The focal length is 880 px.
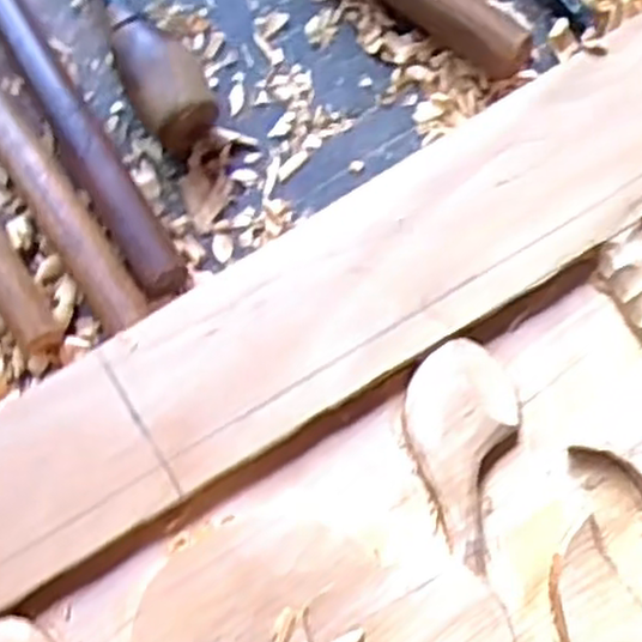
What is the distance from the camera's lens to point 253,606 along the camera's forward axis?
0.239 meters

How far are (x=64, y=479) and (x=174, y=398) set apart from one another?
3.9 centimetres

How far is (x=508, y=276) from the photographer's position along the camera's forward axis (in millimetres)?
261

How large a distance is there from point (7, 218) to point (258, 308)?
120mm

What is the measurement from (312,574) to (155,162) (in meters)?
0.166

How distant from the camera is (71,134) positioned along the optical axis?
0.314 metres

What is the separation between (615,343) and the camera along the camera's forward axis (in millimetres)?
257

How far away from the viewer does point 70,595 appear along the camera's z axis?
0.250 m

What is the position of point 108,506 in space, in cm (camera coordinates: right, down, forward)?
(-6.0, 5.3, 24.5)

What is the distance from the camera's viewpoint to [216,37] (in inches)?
13.20

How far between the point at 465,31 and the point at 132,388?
0.542ft

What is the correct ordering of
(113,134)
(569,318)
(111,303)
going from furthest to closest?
(113,134)
(111,303)
(569,318)

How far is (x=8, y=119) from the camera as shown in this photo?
1.059ft

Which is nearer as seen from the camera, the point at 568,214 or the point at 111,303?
the point at 568,214

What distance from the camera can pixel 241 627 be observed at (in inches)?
9.37

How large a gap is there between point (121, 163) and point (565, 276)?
0.517 ft

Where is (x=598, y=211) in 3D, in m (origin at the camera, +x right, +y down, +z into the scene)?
(0.078, -0.030, 0.258)

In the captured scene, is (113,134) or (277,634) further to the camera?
(113,134)

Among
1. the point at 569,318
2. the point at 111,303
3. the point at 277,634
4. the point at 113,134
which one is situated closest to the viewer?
the point at 277,634

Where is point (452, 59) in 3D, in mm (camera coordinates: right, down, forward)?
(46, -91, 328)

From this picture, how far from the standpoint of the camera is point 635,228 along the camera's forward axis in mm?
257

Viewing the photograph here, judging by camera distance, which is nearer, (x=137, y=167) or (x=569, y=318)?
(x=569, y=318)

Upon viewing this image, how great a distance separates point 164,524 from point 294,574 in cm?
4.1
